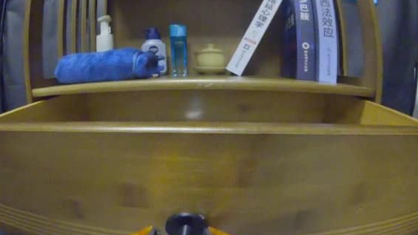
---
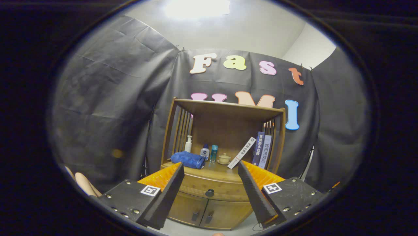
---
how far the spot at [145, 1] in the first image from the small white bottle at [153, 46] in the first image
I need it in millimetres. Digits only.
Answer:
191
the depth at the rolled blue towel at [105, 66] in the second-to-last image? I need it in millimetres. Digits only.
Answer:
349
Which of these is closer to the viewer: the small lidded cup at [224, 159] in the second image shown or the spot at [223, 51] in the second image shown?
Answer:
small lidded cup at [224, 159] in the second image shown
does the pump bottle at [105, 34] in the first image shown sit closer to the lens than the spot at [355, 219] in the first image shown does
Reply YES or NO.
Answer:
NO.
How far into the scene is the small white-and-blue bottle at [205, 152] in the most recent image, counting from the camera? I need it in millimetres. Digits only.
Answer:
704
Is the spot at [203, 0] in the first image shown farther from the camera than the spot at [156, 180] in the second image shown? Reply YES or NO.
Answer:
YES.
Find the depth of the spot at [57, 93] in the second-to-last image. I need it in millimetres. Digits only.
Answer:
311
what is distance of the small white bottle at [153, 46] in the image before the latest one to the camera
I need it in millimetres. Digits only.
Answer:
546
